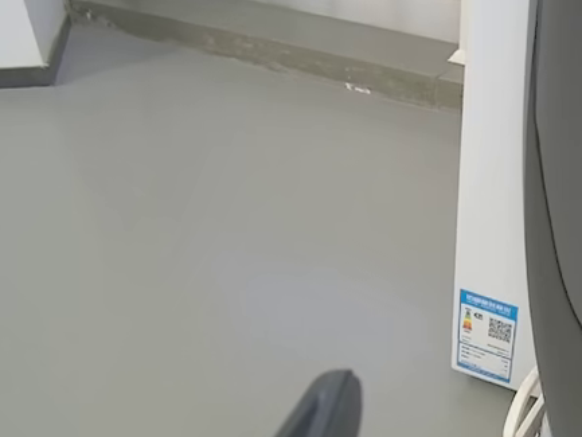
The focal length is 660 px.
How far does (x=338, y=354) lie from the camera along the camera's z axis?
0.776 metres

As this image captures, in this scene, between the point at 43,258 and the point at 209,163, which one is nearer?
the point at 43,258

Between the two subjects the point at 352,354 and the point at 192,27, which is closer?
the point at 352,354

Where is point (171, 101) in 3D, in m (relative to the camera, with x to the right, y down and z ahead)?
(-0.227, -0.230, 1.498)

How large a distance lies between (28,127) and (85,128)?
0.102 m

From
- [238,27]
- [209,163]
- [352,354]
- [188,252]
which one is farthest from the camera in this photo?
[238,27]

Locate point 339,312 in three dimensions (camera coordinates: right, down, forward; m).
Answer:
(0.058, 0.119, 0.846)

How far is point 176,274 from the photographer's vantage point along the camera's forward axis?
0.953 meters

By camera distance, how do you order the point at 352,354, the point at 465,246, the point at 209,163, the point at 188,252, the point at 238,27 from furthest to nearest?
the point at 238,27 → the point at 209,163 → the point at 188,252 → the point at 352,354 → the point at 465,246

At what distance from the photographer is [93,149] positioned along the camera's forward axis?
1.316 meters

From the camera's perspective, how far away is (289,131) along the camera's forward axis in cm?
134.0

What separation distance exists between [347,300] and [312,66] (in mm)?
818

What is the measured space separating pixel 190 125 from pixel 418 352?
2.532 feet

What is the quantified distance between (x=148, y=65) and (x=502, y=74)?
1.288m

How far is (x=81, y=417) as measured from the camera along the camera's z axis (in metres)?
0.748

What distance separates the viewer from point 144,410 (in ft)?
2.434

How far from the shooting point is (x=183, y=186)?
117.6 centimetres

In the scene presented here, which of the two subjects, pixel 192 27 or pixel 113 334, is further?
pixel 192 27

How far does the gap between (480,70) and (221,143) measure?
82.3cm

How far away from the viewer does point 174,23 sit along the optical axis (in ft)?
5.613

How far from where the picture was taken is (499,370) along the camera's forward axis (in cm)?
66.6

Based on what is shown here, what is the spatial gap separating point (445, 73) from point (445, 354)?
2.611 feet

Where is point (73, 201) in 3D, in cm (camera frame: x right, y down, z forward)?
(-31.5, -2.1, 115.9)
